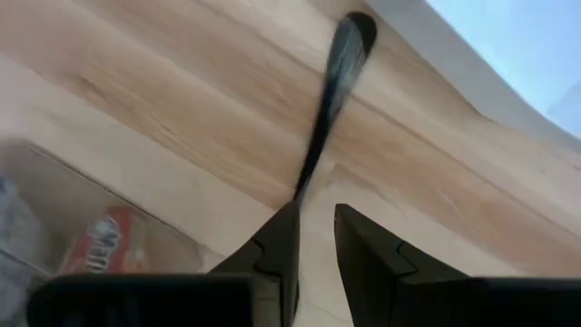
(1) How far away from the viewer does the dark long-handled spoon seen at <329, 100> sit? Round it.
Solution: 6 in
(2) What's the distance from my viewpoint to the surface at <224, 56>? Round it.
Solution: 6 in
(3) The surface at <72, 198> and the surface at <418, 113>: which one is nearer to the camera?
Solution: the surface at <418, 113>
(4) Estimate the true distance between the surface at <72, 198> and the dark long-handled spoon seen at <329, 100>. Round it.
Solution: 6 in
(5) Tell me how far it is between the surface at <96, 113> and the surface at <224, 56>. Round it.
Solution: 3 in
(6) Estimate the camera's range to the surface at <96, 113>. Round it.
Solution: 6 in
